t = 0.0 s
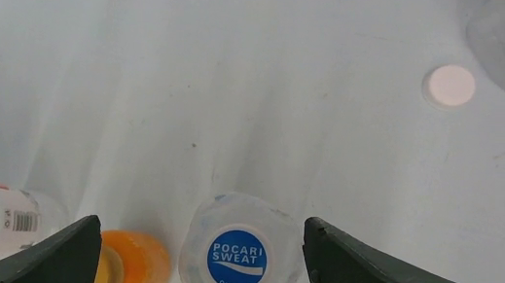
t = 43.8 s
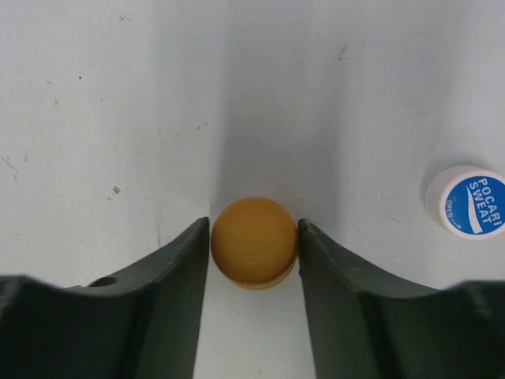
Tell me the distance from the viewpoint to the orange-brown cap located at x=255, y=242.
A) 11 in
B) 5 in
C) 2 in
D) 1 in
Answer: B) 5 in
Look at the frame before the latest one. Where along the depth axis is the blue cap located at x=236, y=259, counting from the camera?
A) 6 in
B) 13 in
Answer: A) 6 in
